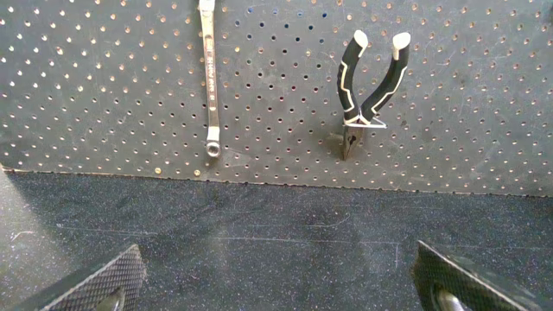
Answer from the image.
fingertips → the pliers: 24.6 centimetres
in-plane offset from the gripper's centerline to the shiny metal wrench: left by 8.3 centimetres, up by 0.7 centimetres
the dark perforated pegboard @ [104, 116] sideways distance from gripper: left by 22.0 centimetres
depth of the shiny metal wrench: 31.8 centimetres
